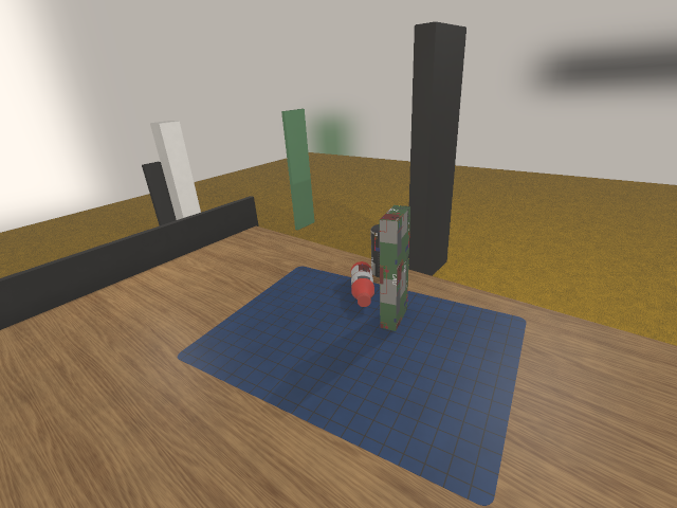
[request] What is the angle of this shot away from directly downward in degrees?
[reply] 64°
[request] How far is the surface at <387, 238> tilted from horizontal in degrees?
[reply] 90°
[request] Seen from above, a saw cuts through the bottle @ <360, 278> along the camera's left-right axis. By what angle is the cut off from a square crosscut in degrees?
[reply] 2°
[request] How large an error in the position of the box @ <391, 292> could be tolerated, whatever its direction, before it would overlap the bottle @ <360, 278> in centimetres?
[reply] 3.9 cm
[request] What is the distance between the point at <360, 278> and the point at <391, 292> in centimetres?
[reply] 14.6 cm
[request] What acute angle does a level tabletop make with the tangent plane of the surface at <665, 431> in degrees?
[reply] 0°
